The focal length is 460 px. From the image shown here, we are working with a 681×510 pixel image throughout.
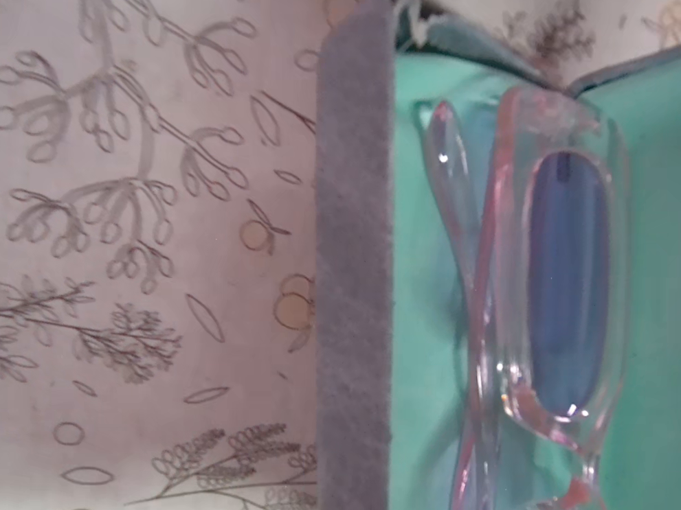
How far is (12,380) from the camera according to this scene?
0.367 ft

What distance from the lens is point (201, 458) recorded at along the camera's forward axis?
0.12m

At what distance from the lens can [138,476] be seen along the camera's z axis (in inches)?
4.66

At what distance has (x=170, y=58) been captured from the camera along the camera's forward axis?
0.11 m

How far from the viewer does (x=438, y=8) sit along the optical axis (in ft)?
0.39

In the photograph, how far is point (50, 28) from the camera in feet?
0.35

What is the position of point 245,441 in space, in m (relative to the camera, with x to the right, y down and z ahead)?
(-0.025, 0.047, 0.122)

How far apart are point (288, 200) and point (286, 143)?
0.01m

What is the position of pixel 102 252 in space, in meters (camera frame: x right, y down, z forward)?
(-0.056, 0.000, 0.112)

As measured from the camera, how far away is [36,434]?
0.11 m

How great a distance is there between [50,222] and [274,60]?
62 millimetres

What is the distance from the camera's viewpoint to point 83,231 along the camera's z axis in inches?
4.39

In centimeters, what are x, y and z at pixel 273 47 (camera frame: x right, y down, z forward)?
(-1.6, -4.6, 11.4)

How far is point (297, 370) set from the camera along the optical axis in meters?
0.12

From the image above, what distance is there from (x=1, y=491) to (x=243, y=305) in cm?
7.1

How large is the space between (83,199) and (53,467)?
0.203 feet

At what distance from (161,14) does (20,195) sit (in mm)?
49

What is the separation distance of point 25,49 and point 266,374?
0.286ft
